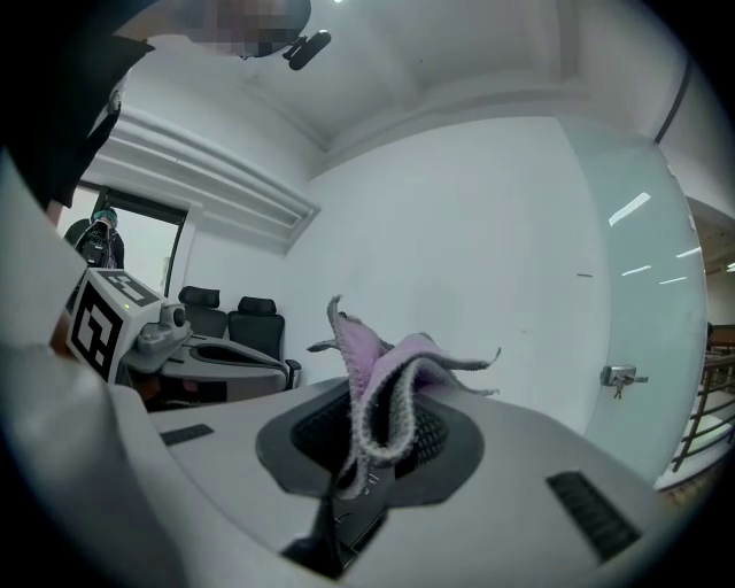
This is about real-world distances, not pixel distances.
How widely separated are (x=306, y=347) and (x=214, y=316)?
2.624 ft

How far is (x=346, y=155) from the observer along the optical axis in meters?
1.462

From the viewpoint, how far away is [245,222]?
1421 mm

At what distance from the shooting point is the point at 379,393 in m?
0.080

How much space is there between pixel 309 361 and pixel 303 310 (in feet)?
1.466

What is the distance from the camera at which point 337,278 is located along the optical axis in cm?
129.1

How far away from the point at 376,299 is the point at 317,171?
5.687ft

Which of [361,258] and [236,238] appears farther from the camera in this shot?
[236,238]

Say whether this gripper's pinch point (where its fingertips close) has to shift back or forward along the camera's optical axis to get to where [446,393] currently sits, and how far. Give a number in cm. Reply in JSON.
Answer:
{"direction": "back", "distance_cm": 3.5}

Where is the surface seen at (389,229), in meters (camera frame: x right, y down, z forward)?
(0.118, -0.405, 1.063)

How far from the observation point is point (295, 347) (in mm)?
1515

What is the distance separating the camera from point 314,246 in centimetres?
151.9

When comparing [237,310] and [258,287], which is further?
[258,287]

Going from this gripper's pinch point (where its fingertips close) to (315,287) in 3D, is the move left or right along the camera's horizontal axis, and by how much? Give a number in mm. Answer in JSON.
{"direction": "left", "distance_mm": 471}

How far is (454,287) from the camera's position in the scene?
0.817 metres

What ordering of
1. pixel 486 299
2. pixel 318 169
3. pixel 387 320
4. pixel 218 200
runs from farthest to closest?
pixel 318 169, pixel 218 200, pixel 387 320, pixel 486 299

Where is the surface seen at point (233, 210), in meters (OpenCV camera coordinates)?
(-1.300, -0.776, 1.299)

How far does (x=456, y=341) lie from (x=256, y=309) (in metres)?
1.683

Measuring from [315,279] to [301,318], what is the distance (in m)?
0.385

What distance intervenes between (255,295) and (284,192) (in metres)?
1.040

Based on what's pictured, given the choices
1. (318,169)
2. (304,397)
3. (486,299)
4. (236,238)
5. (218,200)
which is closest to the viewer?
(304,397)

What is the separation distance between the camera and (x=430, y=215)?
0.920 metres

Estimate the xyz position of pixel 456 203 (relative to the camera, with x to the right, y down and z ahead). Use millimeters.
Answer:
(466, -487, 836)

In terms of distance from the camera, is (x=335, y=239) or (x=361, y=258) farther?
(x=335, y=239)

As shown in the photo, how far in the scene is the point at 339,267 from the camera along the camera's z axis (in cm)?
129.0

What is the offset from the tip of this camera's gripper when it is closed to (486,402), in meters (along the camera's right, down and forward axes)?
(0.056, -0.006, -0.048)

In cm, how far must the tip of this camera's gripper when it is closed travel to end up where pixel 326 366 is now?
130.3
